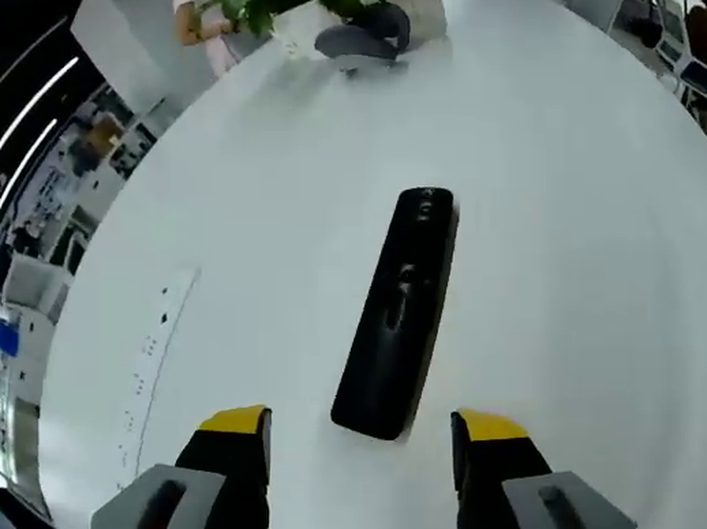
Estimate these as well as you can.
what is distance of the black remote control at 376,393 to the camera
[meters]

0.137

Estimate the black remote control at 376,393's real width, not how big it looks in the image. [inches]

1.6

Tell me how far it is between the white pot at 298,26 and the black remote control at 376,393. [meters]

0.530

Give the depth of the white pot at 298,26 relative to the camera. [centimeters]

35.1

